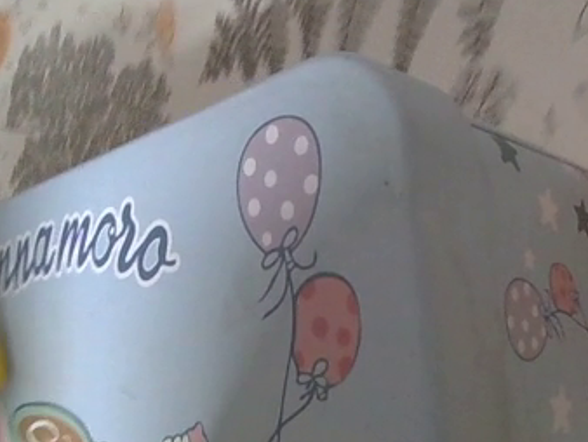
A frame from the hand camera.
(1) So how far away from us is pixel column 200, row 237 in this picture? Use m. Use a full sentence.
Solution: Pixel column 200, row 237 lies at roughly 0.097 m from the camera.
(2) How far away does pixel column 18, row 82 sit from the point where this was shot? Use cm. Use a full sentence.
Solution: The range from the camera to pixel column 18, row 82 is 32.7 cm.
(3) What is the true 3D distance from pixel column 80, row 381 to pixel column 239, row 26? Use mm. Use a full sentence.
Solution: The 3D distance between pixel column 80, row 381 and pixel column 239, row 26 comes to 135 mm.
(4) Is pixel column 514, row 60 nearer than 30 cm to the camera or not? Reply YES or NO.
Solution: YES.
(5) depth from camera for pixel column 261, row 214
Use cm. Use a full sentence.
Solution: From the viewpoint of this photo, pixel column 261, row 214 is 8.9 cm away.
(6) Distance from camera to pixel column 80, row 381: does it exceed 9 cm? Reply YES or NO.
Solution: YES.
